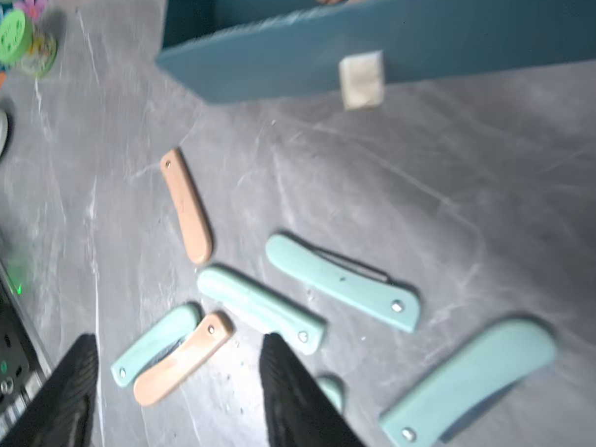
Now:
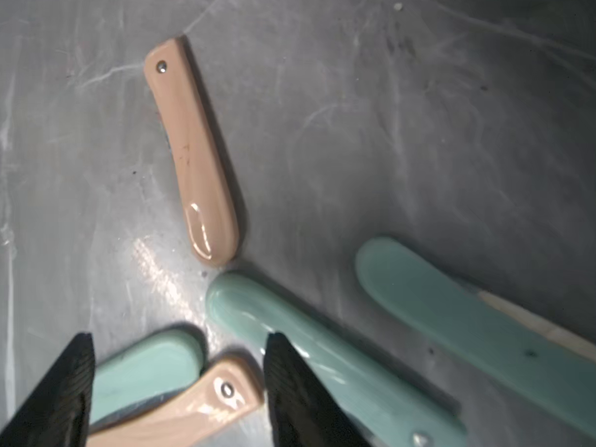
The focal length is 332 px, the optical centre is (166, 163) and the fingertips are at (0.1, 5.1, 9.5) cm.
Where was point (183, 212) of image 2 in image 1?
[183, 238]
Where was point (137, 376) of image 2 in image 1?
[165, 332]
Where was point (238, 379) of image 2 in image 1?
[216, 322]
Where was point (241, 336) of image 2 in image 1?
[217, 299]
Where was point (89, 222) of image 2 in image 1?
[137, 251]
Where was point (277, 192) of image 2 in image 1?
[228, 220]
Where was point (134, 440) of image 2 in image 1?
[165, 368]
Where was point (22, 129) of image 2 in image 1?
[100, 206]
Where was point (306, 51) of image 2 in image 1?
[235, 148]
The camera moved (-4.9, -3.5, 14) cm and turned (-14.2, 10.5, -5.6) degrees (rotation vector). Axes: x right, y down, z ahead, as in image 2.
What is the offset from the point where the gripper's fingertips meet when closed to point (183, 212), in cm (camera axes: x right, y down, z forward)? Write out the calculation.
Same point in image 1: (183, 238)
Lens distortion: small
Corrected for the turn = (183, 238) rotated by (14.2, -10.5, 5.6) degrees = (119, 153)
Shift in x = 119 - 183 = -64 px
Pixels from centre = 119 - 166 = -47 px
Depth = (focal length * move right - pixels from centre * move ahead) / shift = (332 * (-4.9) - (-47) * 14) / (-64) = (-1626.8 - (-658)) / (-64) = -968.8 / (-64) = 15.1 cm
Right of the camera = (x - centre x) * depth / focal length = (183 - 166) * 15.1 / 332 = 0.8 cm
Down from the camera = (y - centre y) * depth / focal length = (212 - 163) * 15.1 / 332 = 2.2 cm
Offset = (right, down, depth) - fingertips = (0.8, 2.2, 15.1) - (0.1, 5.1, 9.5) = (0.7, -2.9, 5.6) cm
Is that point where the fingertips would close? no
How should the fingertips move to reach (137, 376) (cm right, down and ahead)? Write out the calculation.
Same point in image 1: (165, 332)
Lens distortion: small
Corrected for the turn = (165, 332) rotated by (14.2, -10.5, 5.6) degrees = (94, 237)
Shift in y = 237 - 376 = -139 px
Pixels from centre = 237 - 163 = 74 px
Depth = (focal length * move down - pixels from centre * move ahead) / shift = (332 * (-3.5) - 74 * 14) / (-139) = (-1162 - 1036) / (-139) = -2198 / (-139) = 15.8 cm
Right of the camera ≈ -1.4 cm
Down from the camera ≈ 9.5 cm
Offset = (right, down, depth) - fingertips = (-1.4, 9.5, 15.8) - (0.1, 5.1, 9.5) = (-1.5, 4.4, 6.3) cm
Is that point where the fingertips would close? no
